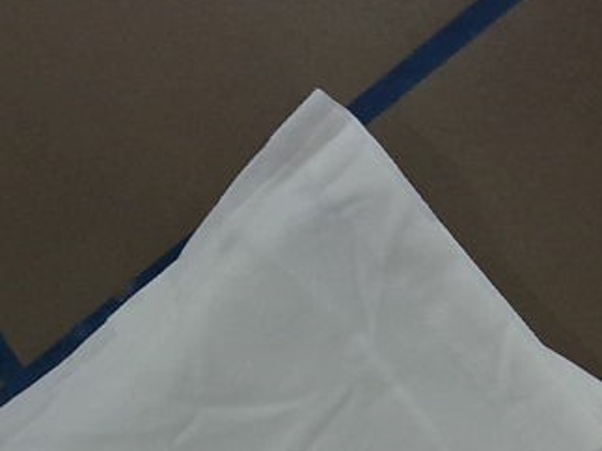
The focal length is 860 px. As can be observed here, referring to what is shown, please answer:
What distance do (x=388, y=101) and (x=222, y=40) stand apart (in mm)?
66

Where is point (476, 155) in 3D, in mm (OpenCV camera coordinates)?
(59, -23, 288)

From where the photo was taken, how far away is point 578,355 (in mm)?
269

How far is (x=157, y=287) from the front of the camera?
306mm

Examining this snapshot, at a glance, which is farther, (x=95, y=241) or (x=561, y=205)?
(x=95, y=241)

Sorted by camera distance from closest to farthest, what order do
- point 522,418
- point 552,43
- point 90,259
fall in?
point 522,418
point 552,43
point 90,259

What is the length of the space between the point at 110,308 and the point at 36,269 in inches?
1.33

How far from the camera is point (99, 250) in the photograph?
31.7cm

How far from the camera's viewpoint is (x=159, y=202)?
1.031 ft

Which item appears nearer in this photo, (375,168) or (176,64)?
(375,168)

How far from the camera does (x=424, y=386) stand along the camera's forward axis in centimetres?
27.6

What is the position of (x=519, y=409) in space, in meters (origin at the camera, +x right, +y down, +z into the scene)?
(0.069, 0.058, 0.268)

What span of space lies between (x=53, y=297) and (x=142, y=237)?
0.133ft

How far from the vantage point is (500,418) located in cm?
26.9

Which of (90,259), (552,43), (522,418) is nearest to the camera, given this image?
(522,418)

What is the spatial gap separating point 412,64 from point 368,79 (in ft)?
0.053

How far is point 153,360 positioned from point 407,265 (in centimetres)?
9.5

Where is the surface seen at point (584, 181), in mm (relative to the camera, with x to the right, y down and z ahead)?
(92, -14, 278)

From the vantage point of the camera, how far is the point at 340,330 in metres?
0.287

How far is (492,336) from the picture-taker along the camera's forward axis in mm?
274

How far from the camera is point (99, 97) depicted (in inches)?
12.87

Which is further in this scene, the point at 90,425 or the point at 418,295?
the point at 90,425

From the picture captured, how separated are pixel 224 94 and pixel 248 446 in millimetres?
125
